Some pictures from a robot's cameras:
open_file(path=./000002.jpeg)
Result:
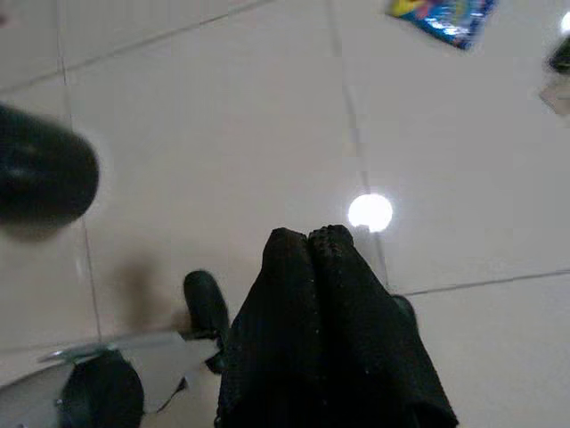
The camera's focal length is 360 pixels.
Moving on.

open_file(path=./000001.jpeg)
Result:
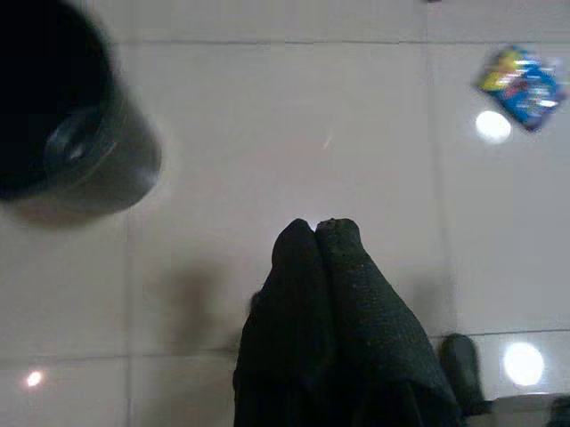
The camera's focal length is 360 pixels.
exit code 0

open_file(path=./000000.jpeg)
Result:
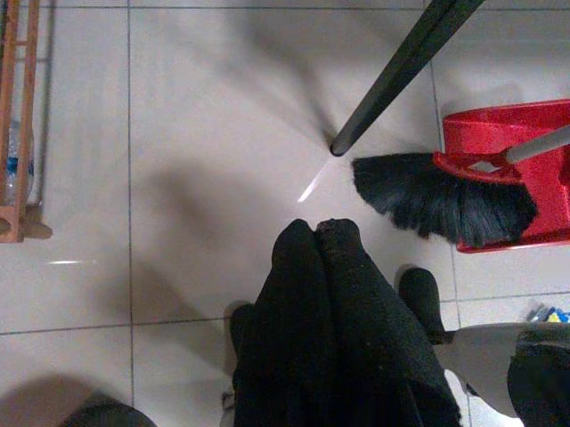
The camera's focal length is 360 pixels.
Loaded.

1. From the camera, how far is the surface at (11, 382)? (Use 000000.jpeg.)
Approximately 22.2 inches
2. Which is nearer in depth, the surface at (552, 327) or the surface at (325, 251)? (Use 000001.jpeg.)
The surface at (325, 251)
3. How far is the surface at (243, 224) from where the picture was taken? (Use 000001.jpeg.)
Approximately 25.5 inches
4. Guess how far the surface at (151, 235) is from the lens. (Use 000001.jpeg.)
Approximately 25.1 inches
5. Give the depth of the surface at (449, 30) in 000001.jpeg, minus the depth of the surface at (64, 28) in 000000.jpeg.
4.4 inches
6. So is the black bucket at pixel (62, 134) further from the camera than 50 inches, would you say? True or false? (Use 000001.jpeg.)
False
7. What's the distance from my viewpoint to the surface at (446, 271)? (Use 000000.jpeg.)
Approximately 24.9 inches
